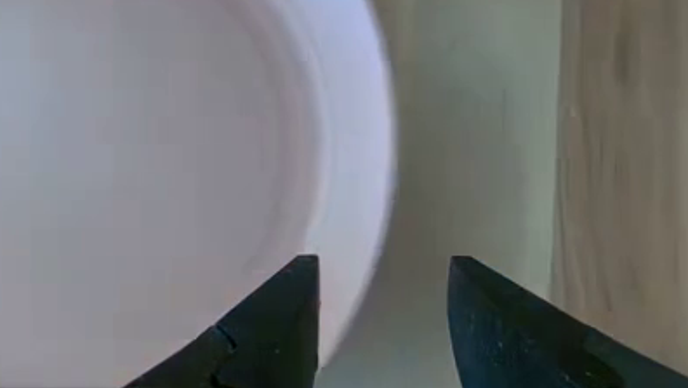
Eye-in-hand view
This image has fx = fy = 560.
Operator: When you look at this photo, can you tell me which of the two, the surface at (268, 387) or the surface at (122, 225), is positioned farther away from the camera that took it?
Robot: surface at (122, 225)
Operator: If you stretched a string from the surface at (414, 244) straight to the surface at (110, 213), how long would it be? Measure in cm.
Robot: 9.4
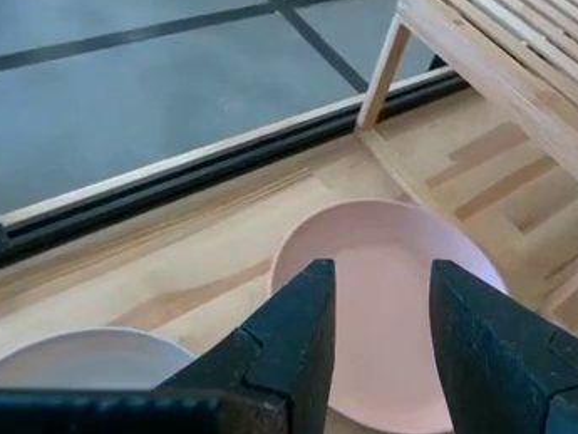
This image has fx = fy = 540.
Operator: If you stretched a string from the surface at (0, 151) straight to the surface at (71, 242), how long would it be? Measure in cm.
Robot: 127.7
